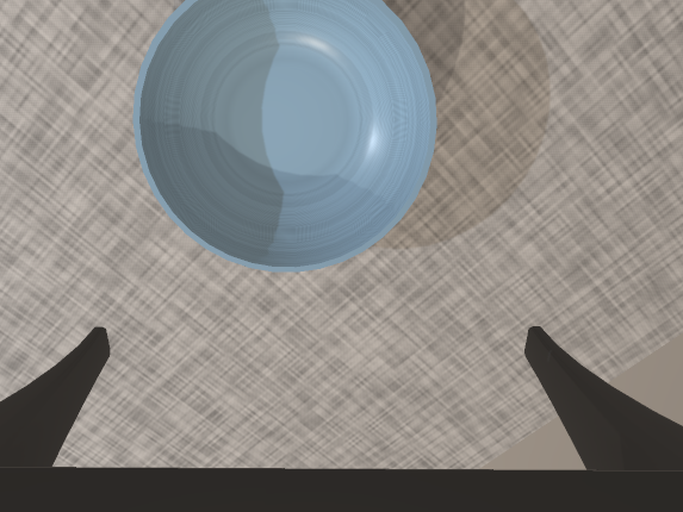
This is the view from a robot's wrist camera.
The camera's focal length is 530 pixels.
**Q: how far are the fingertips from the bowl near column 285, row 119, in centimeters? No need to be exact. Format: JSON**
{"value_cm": 17}

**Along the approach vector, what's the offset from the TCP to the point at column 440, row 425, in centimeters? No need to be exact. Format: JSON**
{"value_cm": 17}

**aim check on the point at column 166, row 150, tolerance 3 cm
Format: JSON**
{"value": false}

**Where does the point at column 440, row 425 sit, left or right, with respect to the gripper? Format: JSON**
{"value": "right"}

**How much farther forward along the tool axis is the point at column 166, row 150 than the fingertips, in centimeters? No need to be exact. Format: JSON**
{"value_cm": 15}

